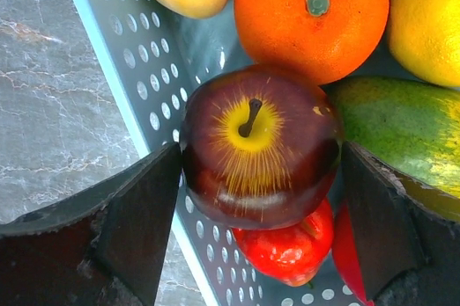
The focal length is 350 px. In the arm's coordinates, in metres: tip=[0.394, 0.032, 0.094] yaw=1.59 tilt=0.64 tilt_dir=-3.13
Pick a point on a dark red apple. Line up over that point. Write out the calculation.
Dark red apple: pixel (261, 137)
Spot straight below the gripper: (259, 148)
Offset right in the picture ≈ 0.001 m
Offset up in the picture ≈ 0.011 m
Picture right, in the arm's axes = (cos(yaw), sin(yaw)) = (cos(1.59), sin(1.59)) = (-0.019, 1.000)
Picture up, in the arm's axes = (-sin(yaw), cos(yaw)) = (-1.000, -0.019)
Move = offset right · picture right + offset up · picture up = 0.001 · (-0.019, 1.000) + 0.011 · (-1.000, -0.019) = (-0.011, 0.001) m
Target = tip + move = (0.394, 0.032) + (-0.011, 0.001) = (0.383, 0.033) m
Length of the move = √((-0.011)² + 0.001²) = 0.011 m
Lined up before moving (within 0.02 m)? 0.011 < 0.02, so yes
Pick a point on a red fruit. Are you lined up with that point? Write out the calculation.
Red fruit: pixel (290, 253)
Spot straight below the gripper: (259, 148)
Offset right in the picture ≈ 0.015 m
Offset up in the picture ≈ -0.064 m
Picture right, in the arm's axes = (cos(yaw), sin(yaw)) = (cos(1.59), sin(1.59)) = (-0.019, 1.000)
Picture up, in the arm's axes = (-sin(yaw), cos(yaw)) = (-1.000, -0.019)
Move = offset right · picture right + offset up · picture up = 0.015 · (-0.019, 1.000) + (-0.064) · (-1.000, -0.019) = (0.064, 0.016) m
Target = tip + move = (0.394, 0.032) + (0.064, 0.016) = (0.458, 0.048) m
Length of the move = √(0.064² + 0.016²) = 0.066 m
Lined up (within 0.02 m)? 0.066 ≥ 0.02, so no
